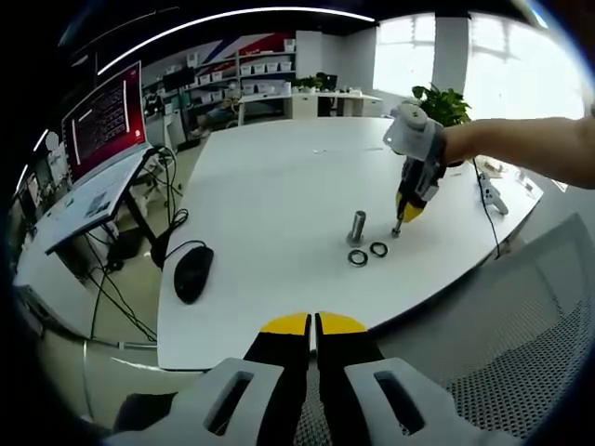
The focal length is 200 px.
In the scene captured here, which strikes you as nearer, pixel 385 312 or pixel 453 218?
pixel 385 312

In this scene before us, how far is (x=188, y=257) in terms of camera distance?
296 millimetres

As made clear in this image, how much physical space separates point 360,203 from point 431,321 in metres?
0.305

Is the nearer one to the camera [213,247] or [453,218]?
[213,247]

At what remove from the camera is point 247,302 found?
276 mm

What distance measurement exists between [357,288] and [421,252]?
0.160m

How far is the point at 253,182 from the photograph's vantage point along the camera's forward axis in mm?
524

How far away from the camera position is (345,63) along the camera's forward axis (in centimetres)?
377.3

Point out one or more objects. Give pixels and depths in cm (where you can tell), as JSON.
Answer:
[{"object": "white table", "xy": [279, 186], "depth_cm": 50.6}, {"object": "red-screened monitor", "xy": [102, 116]}, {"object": "black mouse", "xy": [191, 271], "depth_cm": 27.6}]

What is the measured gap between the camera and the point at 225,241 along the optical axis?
0.366 metres

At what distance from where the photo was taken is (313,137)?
0.807m

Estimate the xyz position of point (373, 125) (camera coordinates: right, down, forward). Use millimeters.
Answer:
(382, -603, 1032)

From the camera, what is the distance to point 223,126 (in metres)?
3.840

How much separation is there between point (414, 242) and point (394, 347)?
217mm

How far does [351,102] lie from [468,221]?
3.465 metres

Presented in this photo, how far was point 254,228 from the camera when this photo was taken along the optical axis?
39.3 cm

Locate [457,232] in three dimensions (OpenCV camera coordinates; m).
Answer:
(0.358, 0.016, 0.378)

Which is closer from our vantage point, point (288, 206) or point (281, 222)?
point (281, 222)
